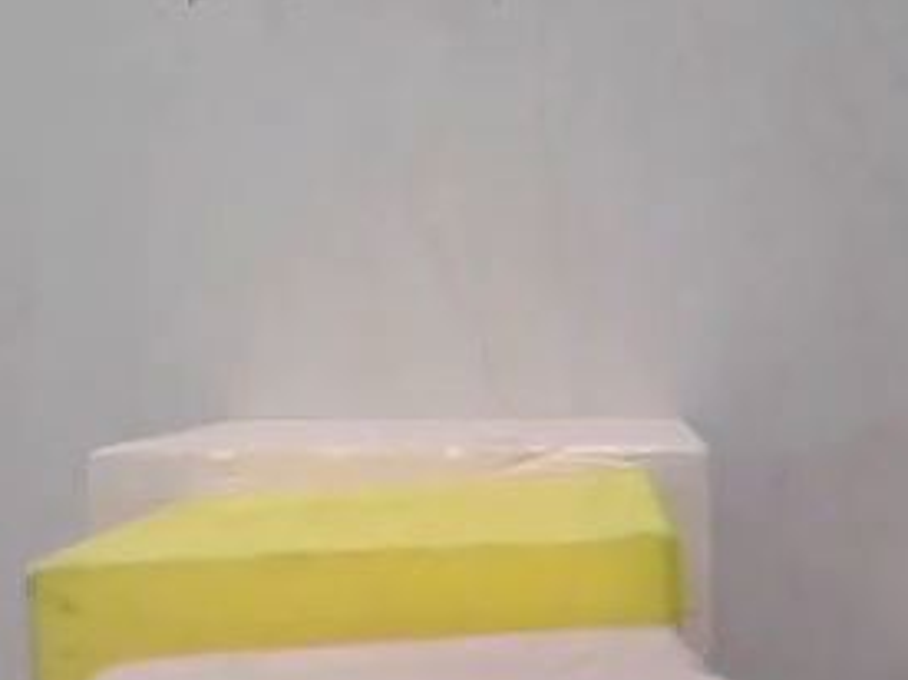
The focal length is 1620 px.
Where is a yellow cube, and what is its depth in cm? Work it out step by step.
Position in the image: (345, 576)
Endpoints: (34, 626), (669, 521)
Span in the image = √((669 - 34)² + (626 - 521)²) = 644 px
Real span ≈ 5.9 cm
Distance = focal length · real span / span in the image = 1620 · 5.9 / 644 = 14.8 cm
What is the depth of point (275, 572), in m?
0.146
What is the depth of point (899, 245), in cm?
27.3
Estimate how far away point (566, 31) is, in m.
0.278
